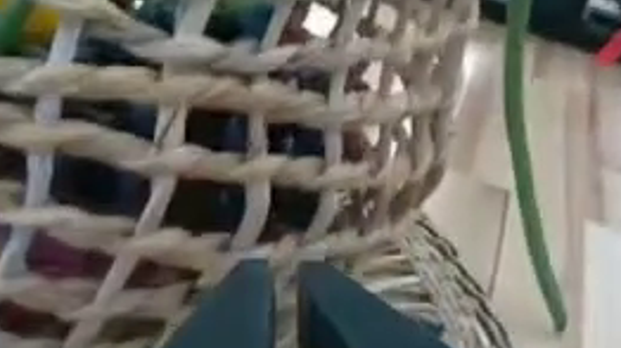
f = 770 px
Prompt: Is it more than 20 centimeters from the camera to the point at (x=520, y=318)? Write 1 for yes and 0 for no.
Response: 1

